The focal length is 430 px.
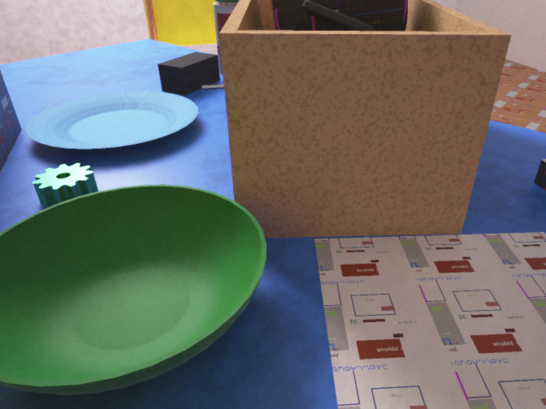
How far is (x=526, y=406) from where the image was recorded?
23.4cm

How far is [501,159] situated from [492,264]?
0.704ft

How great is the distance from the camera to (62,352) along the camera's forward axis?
10.91 inches

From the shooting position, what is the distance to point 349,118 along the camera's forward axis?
319 millimetres

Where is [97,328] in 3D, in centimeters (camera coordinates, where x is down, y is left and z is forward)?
(8.2, 11.5, 29.4)

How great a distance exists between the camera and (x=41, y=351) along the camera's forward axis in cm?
27.3

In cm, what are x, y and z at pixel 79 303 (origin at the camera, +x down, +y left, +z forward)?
(7.0, 13.5, 31.4)

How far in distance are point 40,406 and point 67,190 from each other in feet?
0.735

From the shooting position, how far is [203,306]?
305mm

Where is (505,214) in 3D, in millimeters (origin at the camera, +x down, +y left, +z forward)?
(10, -225, 398)

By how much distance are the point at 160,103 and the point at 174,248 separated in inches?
14.21

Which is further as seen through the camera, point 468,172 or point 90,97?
point 90,97

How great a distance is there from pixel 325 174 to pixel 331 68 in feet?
0.276

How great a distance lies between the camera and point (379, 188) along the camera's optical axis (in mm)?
351

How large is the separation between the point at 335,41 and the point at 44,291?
0.876 ft

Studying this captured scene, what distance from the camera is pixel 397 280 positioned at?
12.84 inches

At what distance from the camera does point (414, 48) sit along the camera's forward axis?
0.291 meters

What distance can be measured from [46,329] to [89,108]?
0.428 m

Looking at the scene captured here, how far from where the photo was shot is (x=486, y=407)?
23.5cm
